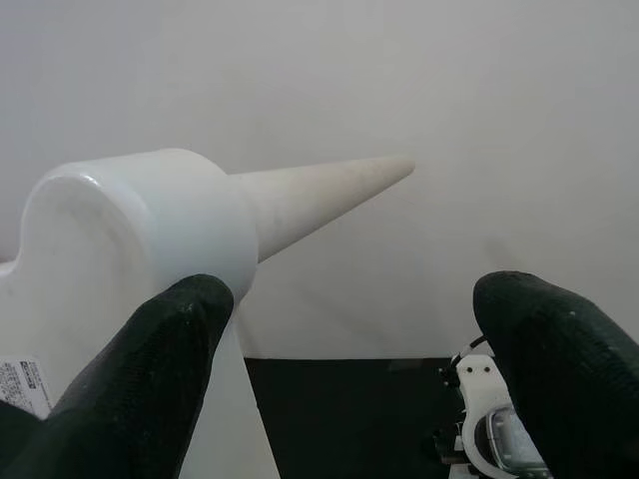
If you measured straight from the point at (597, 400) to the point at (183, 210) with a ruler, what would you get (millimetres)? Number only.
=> 92
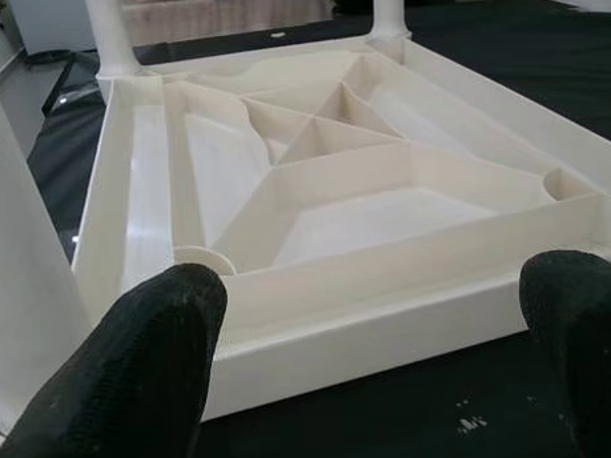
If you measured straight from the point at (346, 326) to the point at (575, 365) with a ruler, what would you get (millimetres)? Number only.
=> 139
